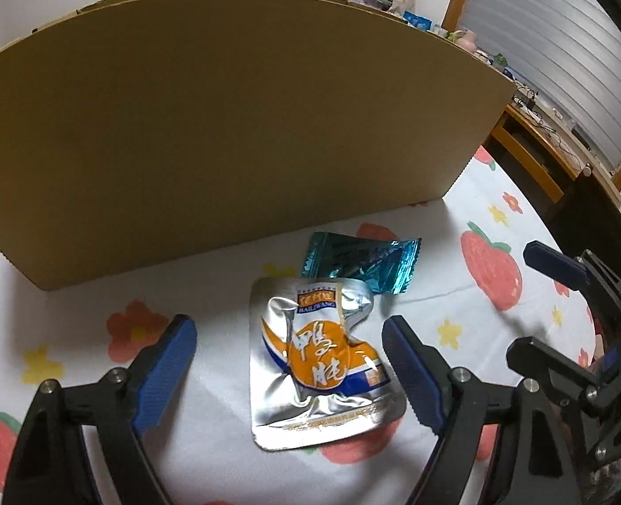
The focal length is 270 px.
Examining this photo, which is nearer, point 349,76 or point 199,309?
point 349,76

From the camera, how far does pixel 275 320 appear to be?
12.3 centimetres

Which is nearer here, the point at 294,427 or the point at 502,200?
the point at 294,427

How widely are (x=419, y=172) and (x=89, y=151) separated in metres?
0.17

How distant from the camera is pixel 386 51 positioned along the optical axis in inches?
2.86

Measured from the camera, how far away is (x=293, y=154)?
0.339 feet

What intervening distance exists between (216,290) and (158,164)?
7.0 centimetres

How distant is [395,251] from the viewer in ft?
0.46

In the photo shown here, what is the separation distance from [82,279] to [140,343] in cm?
5.0

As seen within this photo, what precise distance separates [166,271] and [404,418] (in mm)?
143

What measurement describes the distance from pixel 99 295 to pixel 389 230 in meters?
0.18

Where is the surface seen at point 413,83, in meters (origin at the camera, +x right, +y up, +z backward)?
(0.044, 0.069, -0.091)

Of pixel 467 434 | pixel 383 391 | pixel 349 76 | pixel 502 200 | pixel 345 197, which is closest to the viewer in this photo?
pixel 467 434

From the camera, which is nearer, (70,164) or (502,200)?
(70,164)

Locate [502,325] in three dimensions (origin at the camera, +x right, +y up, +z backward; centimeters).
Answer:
(14.1, -5.3, -15.6)

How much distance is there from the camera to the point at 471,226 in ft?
0.68

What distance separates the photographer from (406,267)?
5.34 inches

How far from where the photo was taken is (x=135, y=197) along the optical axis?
0.275 feet

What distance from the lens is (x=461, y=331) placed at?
5.76 inches

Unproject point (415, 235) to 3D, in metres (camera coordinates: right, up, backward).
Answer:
(0.075, 0.012, -0.182)

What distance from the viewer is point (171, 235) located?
11.3 centimetres

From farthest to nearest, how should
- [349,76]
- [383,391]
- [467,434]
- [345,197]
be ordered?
[345,197] > [383,391] > [349,76] > [467,434]

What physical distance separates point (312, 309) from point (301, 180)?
0.06m
